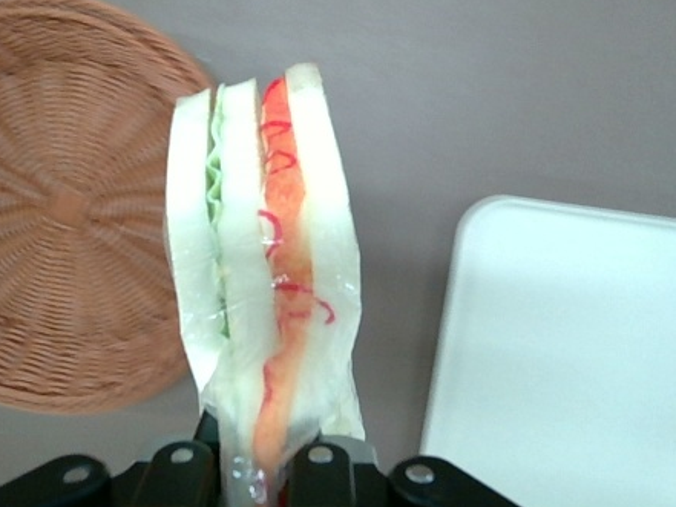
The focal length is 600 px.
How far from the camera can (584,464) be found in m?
0.479

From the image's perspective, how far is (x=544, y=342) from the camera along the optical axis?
0.462 metres

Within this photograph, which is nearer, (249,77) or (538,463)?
(249,77)

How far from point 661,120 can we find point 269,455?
421 mm

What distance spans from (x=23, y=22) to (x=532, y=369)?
0.445 m

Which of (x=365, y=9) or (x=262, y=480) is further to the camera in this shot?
(x=365, y=9)

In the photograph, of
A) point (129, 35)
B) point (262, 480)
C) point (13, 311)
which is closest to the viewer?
point (262, 480)

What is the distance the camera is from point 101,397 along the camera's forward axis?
1.404 ft

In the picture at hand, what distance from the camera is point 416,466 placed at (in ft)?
0.370

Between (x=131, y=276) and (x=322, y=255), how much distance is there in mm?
348

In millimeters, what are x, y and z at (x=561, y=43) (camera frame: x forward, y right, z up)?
(425, 161, 151)

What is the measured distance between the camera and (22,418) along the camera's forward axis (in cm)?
48.7

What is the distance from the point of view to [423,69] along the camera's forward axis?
1.411 feet

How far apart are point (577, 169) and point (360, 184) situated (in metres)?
0.159

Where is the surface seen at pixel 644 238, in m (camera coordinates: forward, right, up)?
(0.446, 0.226, 0.012)

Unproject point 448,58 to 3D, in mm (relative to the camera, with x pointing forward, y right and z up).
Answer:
(428, 80, 142)

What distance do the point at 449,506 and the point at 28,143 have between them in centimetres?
43.3

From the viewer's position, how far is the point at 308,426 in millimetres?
131

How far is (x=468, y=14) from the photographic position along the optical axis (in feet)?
1.386

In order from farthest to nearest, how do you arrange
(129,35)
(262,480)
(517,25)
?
1. (517,25)
2. (129,35)
3. (262,480)

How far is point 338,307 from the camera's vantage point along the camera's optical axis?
5.31 inches

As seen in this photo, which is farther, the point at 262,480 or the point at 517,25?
the point at 517,25

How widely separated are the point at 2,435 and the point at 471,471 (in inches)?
15.12
